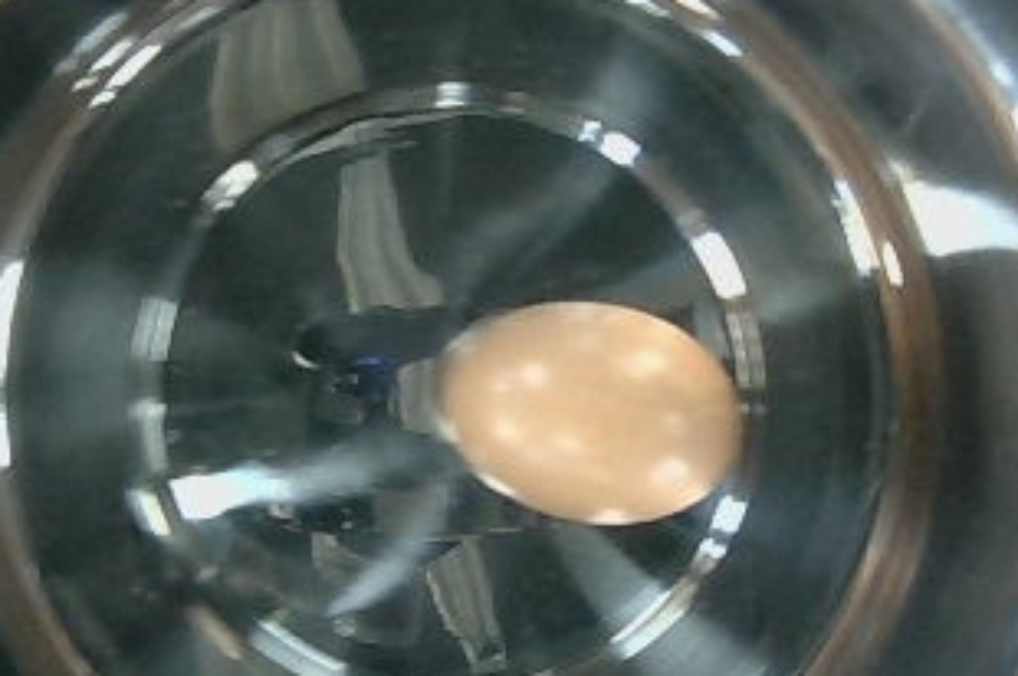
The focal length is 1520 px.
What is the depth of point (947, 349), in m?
0.287
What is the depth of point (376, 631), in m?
0.321
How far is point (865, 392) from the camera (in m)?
0.305
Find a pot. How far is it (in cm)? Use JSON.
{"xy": [366, 4], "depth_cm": 29.9}
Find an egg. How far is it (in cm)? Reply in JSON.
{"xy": [589, 408], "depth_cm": 27.4}
